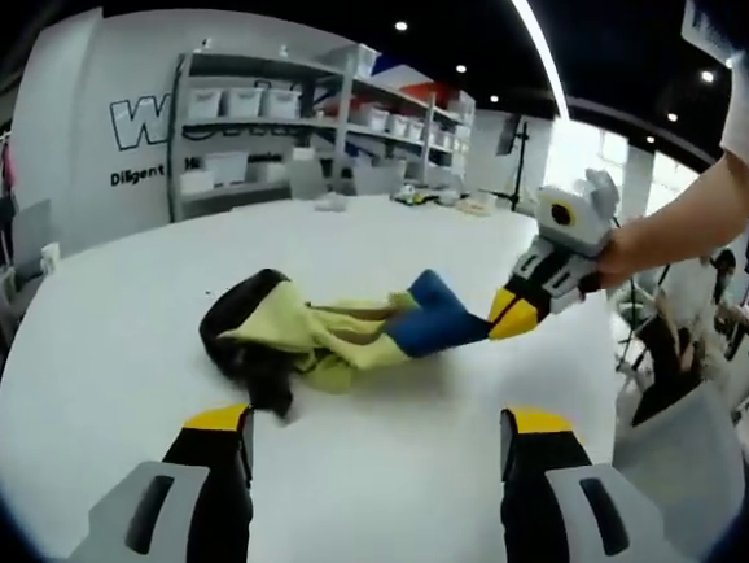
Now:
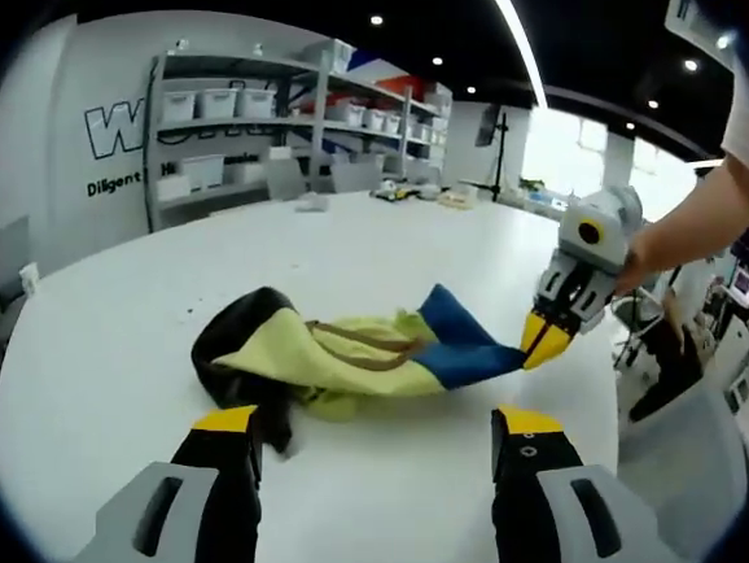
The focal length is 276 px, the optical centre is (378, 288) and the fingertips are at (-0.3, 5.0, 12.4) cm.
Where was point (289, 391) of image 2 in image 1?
[289, 361]
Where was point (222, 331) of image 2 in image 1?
[228, 307]
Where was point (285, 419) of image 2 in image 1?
[287, 386]
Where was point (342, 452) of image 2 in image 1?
[338, 420]
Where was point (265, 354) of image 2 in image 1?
[267, 326]
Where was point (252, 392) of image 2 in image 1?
[255, 361]
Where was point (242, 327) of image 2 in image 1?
[247, 303]
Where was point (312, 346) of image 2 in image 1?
[309, 317]
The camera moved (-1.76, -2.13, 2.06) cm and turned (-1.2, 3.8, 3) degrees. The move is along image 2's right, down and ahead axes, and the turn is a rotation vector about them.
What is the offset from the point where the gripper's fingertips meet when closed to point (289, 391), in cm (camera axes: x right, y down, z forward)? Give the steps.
Same point in image 1: (289, 361)
Lens distortion: too large to triangulate
Estimated depth: about 25.0 cm
Right of the camera: about -8.8 cm
Down from the camera: about 10.1 cm
Offset = (right, down, depth) - fingertips = (-8.8, 10.1, 25.0) - (-0.3, 5.0, 12.4) = (-8.5, 5.1, 12.6) cm
Between the fingers? no
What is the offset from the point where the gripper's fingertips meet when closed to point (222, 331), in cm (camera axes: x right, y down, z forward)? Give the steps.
Same point in image 1: (228, 307)
Lens distortion: too large to triangulate
Estimated depth: about 24.7 cm
Right of the camera: about -16.0 cm
Down from the camera: about 4.4 cm
Offset = (right, down, depth) - fingertips = (-16.0, 4.4, 24.7) - (-0.3, 5.0, 12.4) = (-15.7, -0.6, 12.3) cm
Between the fingers? no
